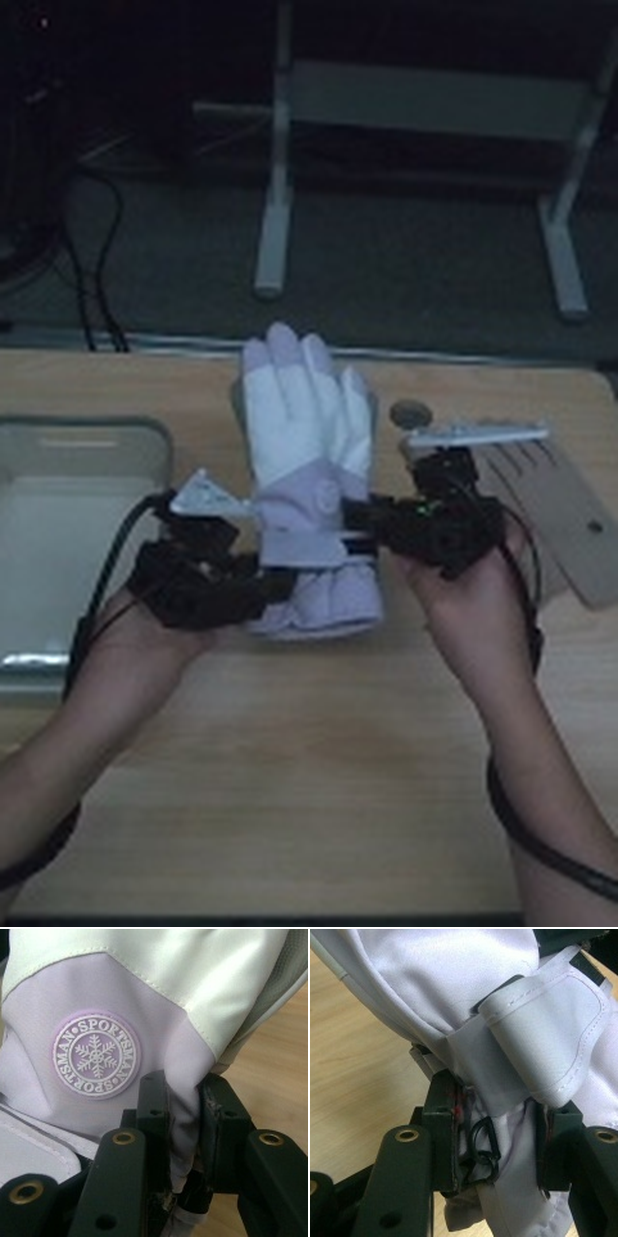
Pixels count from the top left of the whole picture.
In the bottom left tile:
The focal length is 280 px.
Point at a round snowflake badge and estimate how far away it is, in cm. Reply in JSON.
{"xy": [98, 1055], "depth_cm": 8.9}
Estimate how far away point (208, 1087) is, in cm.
9.1
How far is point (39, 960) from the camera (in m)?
0.086
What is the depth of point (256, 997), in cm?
8.7
